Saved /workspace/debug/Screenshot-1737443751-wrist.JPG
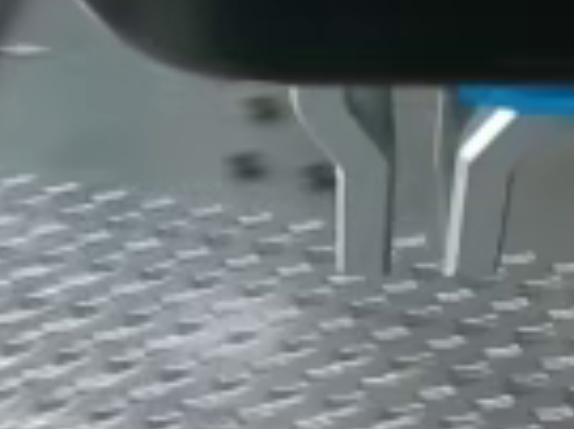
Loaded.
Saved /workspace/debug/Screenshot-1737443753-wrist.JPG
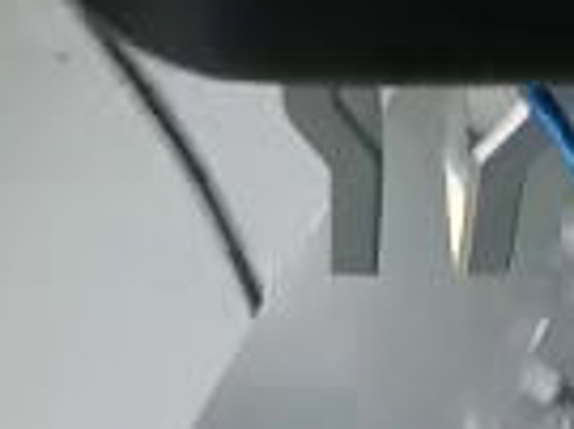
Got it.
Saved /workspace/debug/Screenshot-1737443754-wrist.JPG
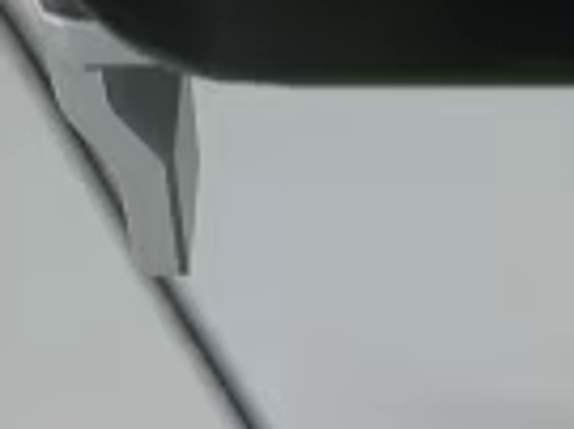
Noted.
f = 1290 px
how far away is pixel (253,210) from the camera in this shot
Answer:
39.7 cm
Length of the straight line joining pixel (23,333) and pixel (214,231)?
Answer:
6.4 cm
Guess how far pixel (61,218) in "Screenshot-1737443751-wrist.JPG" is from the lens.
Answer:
50.6 cm
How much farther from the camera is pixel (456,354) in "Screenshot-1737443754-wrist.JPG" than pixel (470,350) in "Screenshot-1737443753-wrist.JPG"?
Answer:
14.0 cm
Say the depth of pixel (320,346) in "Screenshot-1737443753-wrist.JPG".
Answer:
23.1 cm
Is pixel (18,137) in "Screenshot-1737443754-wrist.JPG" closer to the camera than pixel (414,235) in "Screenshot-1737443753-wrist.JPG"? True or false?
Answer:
false
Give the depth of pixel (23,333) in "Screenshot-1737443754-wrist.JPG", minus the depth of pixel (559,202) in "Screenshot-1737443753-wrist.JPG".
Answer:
15.2 cm
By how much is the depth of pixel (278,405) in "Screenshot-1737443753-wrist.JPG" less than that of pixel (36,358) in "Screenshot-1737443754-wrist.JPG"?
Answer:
14.8 cm
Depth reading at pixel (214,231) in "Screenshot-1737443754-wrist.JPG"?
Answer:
39.4 cm
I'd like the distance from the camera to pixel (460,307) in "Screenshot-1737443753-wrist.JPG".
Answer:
22.5 cm
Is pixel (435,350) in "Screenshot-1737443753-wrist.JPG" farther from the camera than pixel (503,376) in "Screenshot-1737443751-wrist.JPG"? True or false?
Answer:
false
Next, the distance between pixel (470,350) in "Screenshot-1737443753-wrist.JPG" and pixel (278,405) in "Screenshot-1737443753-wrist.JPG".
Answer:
3.5 cm
